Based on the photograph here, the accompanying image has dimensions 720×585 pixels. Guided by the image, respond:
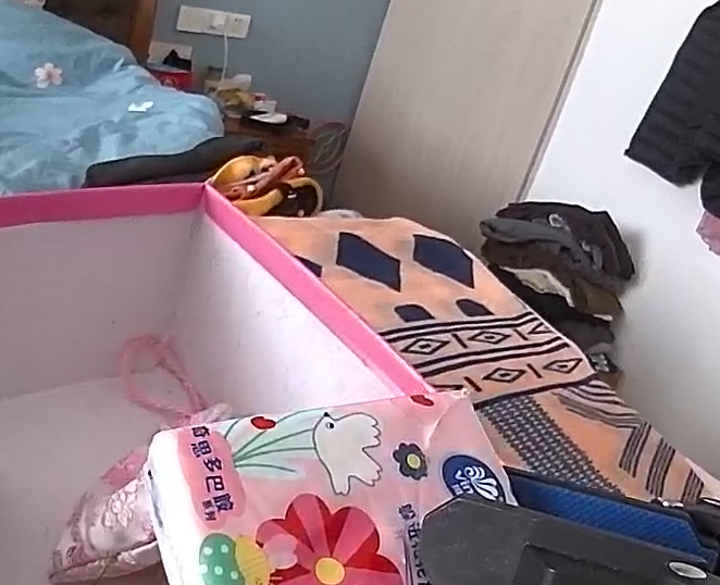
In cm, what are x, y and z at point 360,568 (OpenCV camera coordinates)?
(0.0, 5.0, 11.4)

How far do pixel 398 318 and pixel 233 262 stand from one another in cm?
20.9

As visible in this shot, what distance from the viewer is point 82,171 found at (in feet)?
3.109

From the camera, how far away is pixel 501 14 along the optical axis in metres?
1.924

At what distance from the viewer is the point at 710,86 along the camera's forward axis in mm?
1338

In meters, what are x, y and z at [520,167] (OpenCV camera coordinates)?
(0.463, -0.376, 1.905)

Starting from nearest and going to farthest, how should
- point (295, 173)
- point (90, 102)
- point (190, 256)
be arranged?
point (190, 256), point (295, 173), point (90, 102)

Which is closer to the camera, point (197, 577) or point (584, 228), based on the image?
point (197, 577)

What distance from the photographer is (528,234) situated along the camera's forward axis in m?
1.570

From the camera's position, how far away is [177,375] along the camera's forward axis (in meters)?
0.335

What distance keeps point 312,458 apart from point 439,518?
0.027 m

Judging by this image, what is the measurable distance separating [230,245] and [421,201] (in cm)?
199.7

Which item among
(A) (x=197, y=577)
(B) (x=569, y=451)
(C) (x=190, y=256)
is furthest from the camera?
(B) (x=569, y=451)

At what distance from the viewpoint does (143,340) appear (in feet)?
1.070

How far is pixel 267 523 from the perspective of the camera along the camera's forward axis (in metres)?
0.113

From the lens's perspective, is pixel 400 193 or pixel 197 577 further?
pixel 400 193

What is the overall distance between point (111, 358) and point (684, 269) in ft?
4.891

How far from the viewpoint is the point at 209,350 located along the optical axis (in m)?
0.312

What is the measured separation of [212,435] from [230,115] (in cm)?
204.9

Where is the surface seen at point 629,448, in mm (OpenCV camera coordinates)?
(188, 100, 429)

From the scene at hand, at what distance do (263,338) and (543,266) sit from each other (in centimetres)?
138.0

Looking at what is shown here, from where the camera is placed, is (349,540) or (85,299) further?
(85,299)

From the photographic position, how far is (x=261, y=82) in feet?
7.510
